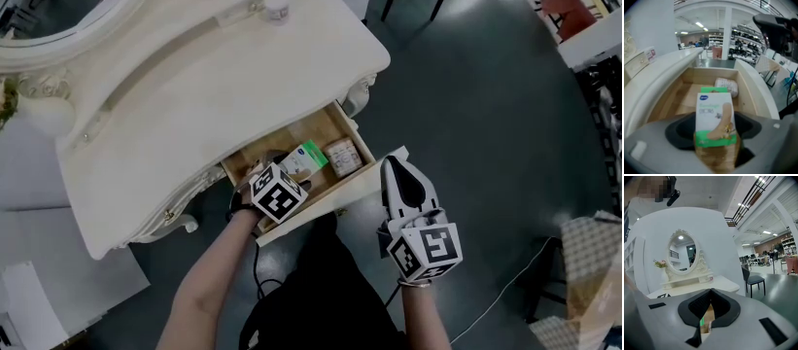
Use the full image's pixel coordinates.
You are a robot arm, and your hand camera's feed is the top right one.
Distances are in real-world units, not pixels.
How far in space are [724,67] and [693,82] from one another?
1706 millimetres

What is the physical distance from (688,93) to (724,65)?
1.898 metres

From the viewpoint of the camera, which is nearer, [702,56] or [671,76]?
[671,76]

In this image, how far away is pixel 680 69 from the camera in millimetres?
103

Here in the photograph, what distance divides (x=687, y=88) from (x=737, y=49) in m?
2.559

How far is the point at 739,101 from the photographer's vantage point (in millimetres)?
151

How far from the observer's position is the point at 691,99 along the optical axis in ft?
0.601

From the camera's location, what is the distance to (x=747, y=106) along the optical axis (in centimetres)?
10.5

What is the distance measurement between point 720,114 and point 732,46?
8.443 ft

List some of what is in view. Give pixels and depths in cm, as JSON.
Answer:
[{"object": "green-and-white plaster box", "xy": [715, 117], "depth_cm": 7.8}]

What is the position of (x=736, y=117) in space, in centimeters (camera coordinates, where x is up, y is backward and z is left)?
(-5.1, -7.2, -4.2)

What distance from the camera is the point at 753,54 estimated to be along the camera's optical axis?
163.5cm

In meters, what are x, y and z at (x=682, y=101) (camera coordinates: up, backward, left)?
(-0.053, -0.180, 0.109)

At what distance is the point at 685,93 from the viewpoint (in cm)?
20.4

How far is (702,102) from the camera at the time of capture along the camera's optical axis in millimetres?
93

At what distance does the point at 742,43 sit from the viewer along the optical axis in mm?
1505

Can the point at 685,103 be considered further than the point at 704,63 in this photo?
No

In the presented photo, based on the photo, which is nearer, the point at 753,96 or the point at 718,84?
the point at 753,96
